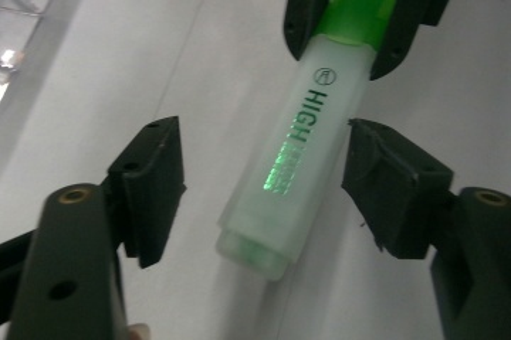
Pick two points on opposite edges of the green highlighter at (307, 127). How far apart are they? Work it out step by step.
True size ~ 2.2 cm
Endpoints: (280, 114), (342, 145)
Size in pixels = sqrt((342 - 280)**2 + (145 - 114)**2) = 69 px
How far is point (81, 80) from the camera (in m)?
0.180
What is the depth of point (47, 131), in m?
0.175
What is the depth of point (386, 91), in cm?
14.5
